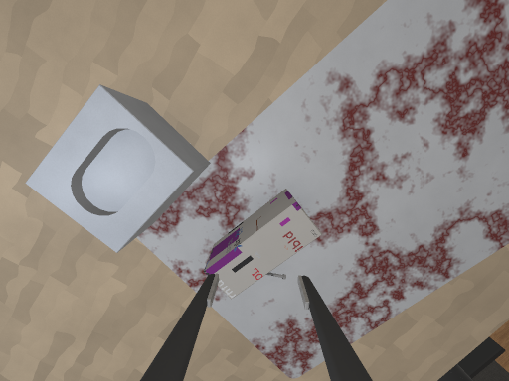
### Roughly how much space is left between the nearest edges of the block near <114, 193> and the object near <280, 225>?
around 0.06m

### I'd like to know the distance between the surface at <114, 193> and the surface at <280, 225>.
around 0.12m

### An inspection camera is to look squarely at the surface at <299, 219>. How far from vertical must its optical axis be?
around 0°

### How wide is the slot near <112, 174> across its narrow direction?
around 0.04m

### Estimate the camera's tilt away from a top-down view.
around 13°

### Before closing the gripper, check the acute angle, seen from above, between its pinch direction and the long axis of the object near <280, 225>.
around 39°

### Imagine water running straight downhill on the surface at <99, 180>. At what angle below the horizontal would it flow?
around 0°

